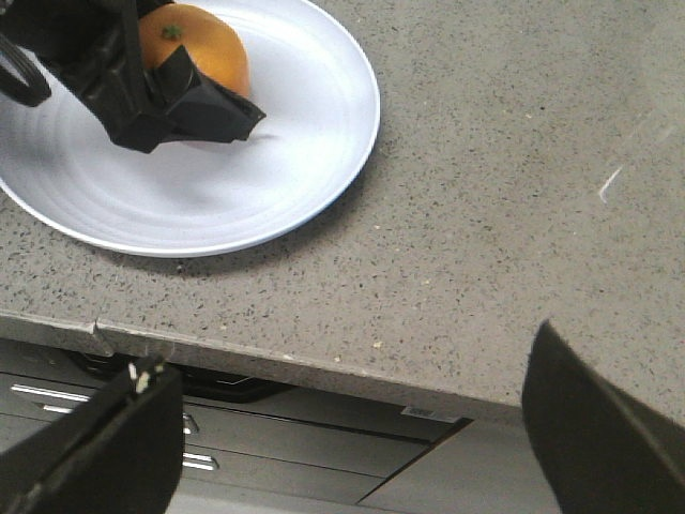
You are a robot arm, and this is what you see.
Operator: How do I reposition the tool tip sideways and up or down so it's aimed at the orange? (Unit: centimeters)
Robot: left by 9.3cm / up by 8.0cm
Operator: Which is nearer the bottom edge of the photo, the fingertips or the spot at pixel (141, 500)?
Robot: the spot at pixel (141, 500)
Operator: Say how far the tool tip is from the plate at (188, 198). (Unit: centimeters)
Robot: 21.8cm
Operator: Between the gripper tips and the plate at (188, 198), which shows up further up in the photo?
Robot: the plate at (188, 198)
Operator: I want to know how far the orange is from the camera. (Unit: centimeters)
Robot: 28.4cm
